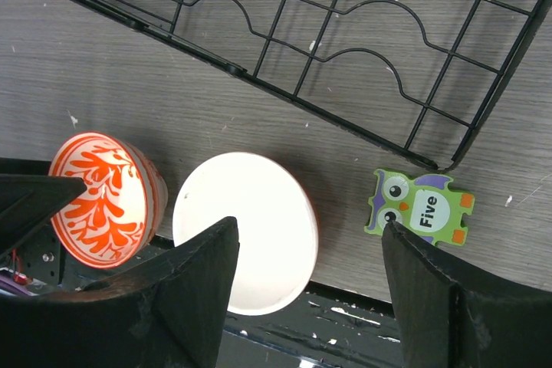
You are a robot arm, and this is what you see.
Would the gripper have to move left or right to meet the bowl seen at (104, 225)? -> left
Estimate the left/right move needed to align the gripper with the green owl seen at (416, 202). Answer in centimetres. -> Best guess: 7.3 centimetres right.
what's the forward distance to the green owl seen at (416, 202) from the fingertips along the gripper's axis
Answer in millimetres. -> Roughly 58 millimetres.
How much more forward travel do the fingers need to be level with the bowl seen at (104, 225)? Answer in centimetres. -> Close to 9.3 centimetres.
